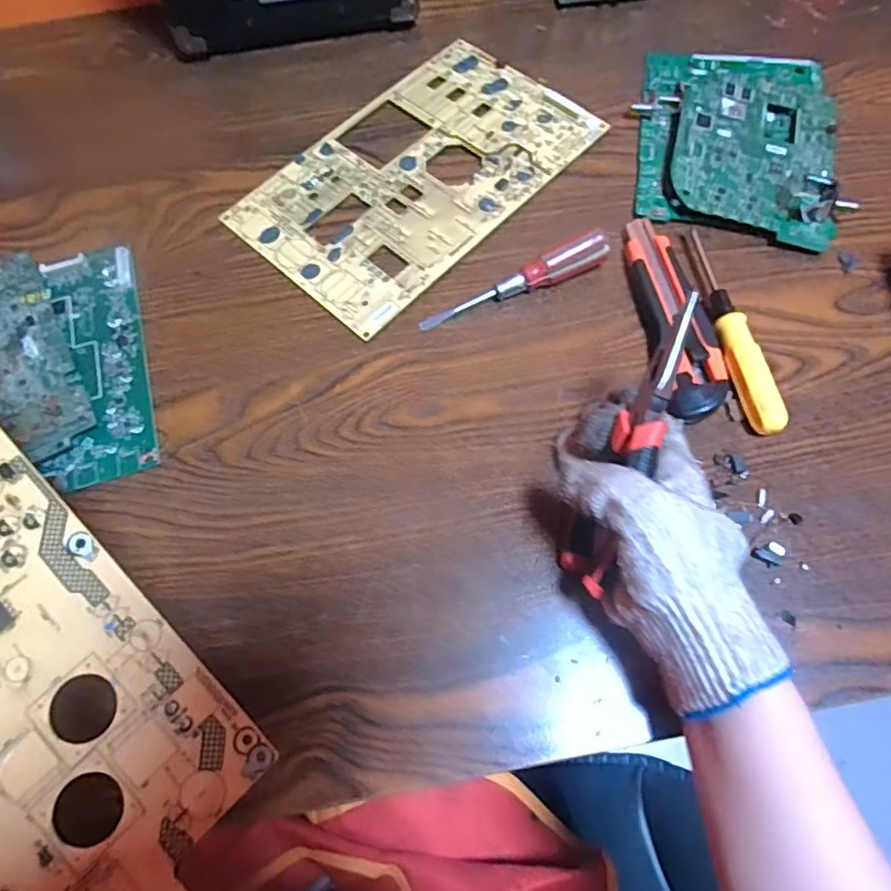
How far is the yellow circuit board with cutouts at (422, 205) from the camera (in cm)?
45.7
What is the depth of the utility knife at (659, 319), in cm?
39.3
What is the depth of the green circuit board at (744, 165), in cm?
45.0
